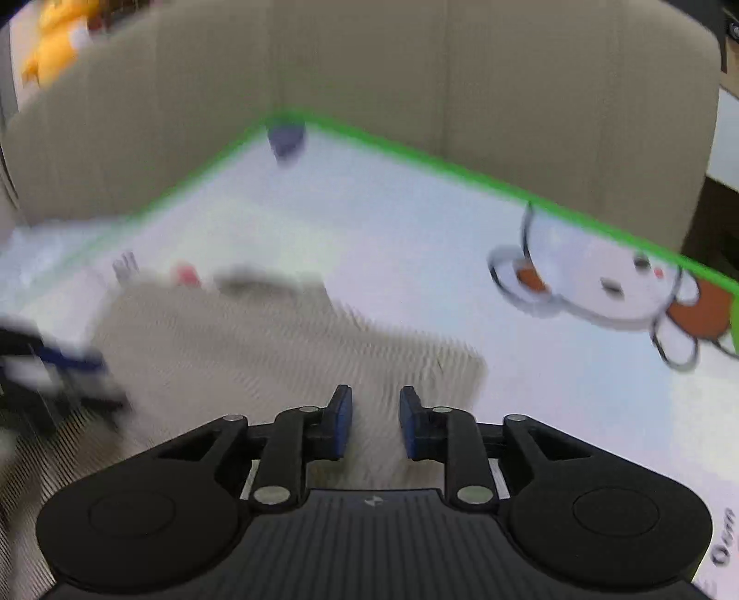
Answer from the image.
(1) In this image, which is closer: the spot at (251, 104) or the spot at (567, 441)?
Solution: It's the spot at (567, 441).
(2) Depth check: which is nearer the camera, the spot at (388, 509) or the spot at (322, 201)?
Solution: Looks like the spot at (388, 509).
(3) What distance separates the spot at (255, 76) from the camera (inches)?
Solution: The depth is 11.4 in.
(4) Which object lies further away from the lens, the spot at (641, 399) or the spot at (577, 449)?
Solution: It would be the spot at (641, 399).
(5) What is the true 3D distance from the spot at (255, 76) to the spot at (577, 449) (inches)?
Solution: ~16.0 in
(6) The spot at (567, 441) to the spot at (388, 509), how far (inches)?
Solution: Around 2.0 in.
